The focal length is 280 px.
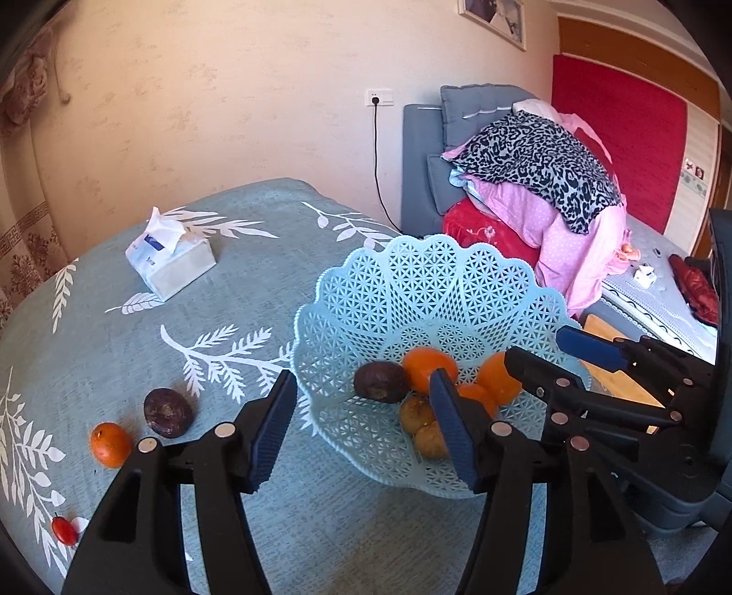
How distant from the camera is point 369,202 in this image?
4.803 ft

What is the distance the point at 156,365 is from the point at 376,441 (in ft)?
0.712

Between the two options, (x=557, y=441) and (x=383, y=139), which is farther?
(x=383, y=139)

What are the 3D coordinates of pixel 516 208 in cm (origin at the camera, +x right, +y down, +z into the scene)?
(68.3, -41.9, 107.4)

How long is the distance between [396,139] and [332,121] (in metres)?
0.408

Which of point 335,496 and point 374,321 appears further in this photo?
point 374,321

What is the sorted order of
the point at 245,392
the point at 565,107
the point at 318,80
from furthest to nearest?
the point at 565,107, the point at 318,80, the point at 245,392

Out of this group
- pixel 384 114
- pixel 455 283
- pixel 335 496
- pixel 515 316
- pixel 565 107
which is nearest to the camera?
pixel 335 496

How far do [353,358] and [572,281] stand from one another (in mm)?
1095

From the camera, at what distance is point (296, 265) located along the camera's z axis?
32.5cm

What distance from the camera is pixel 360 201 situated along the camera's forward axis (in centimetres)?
141.9

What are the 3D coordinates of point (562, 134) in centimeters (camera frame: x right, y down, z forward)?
(104.1, -87.3, 99.3)

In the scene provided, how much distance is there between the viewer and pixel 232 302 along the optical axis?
278 mm

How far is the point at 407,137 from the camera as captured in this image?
132.0 cm

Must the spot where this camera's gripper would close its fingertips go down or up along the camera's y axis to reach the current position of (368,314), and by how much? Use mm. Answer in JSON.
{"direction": "up", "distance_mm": 25}

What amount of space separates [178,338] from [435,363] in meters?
0.242

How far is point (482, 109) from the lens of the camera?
121.0 cm

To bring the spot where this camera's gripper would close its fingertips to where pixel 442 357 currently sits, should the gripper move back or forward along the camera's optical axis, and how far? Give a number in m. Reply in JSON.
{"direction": "forward", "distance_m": 0.057}

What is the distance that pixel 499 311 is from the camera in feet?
0.774

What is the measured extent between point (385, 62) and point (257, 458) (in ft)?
5.128

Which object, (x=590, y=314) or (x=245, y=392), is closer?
(x=245, y=392)

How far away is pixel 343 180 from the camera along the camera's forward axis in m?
1.287

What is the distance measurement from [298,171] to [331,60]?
0.555 meters

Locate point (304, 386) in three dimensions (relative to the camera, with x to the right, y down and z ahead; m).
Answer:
(-0.035, 0.050, 0.158)

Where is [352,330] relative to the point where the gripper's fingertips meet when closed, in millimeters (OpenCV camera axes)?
(-8, -12, 99)

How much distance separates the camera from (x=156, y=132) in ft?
2.161

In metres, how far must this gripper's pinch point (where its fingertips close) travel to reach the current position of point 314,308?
0.089
